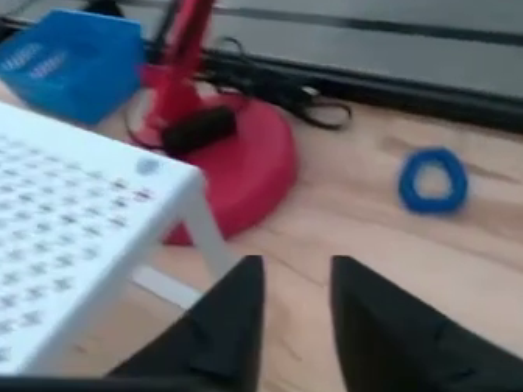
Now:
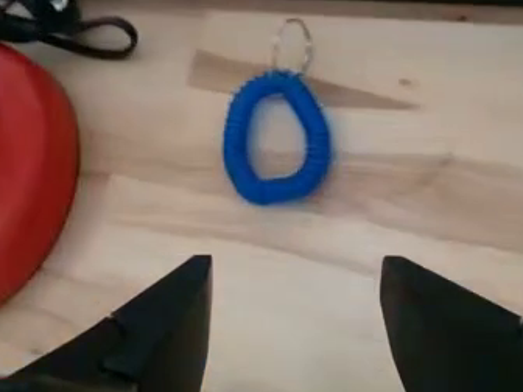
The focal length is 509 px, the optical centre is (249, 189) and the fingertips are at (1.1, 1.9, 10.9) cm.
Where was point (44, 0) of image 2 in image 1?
[301, 88]
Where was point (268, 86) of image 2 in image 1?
[431, 154]
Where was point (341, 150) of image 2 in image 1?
[473, 193]
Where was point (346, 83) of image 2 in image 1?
[477, 164]
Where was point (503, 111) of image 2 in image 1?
out of view
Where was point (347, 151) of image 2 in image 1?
[476, 194]
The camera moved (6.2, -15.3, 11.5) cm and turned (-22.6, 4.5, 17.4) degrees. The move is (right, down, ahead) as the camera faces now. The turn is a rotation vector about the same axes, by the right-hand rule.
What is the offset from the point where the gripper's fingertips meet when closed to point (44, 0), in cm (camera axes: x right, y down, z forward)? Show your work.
Match in image 1: (301, 88)
Lens distortion: small
Corrected for the turn = (301, 88) rotated by (22.6, -4.5, -17.4) degrees = (194, -155)
Shift in y = -155 - 0 = -155 px
Pixels from centre = -155 - 189 = -344 px
Depth = (focal length * move down - pixels from centre * move ahead) / shift = (509 * (-15.3) - (-344) * 11.5) / (-155) = (-7787.7 - (-3956)) / (-155) = -3831.7 / (-155) = 24.7 cm
Right of the camera = (x - centre x) * depth / focal length = (44 - 249) * 24.7 / 509 = -9.9 cm
Down from the camera = (y - centre y) * depth / focal length = (0 - 189) * 24.7 / 509 = -9.2 cm
From the fingertips = (right, down, depth) - fingertips = (-9.9, -9.2, 24.7) - (1.1, 1.9, 10.9) = (-11.0, -11.1, 13.8) cm
Would the fingertips close on that exact spot? no
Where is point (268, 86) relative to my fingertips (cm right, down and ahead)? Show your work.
Match in image 1: (431, 154)
Lens distortion: small
Corrected for the turn = (431, 154) rotated by (22.6, -4.5, -17.4) degrees = (355, -114)
Shift in y = -114 - 86 = -200 px
Pixels from centre = -114 - 189 = -303 px
Depth = (focal length * move down - pixels from centre * move ahead) / shift = (509 * (-15.3) - (-303) * 11.5) / (-200) = (-7787.7 - (-3484.5)) / (-200) = -4303.2 / (-200) = 21.5 cm
Right of the camera = (x - centre x) * depth / focal length = (268 - 249) * 21.5 / 509 = 0.8 cm
Down from the camera = (y - centre y) * depth / focal length = (86 - 189) * 21.5 / 509 = -4.4 cm
From the fingertips = (right, down, depth) - fingertips = (0.8, -4.4, 21.5) - (1.1, 1.9, 10.9) = (-0.3, -6.3, 10.6) cm
Would the fingertips close on that exact spot? no
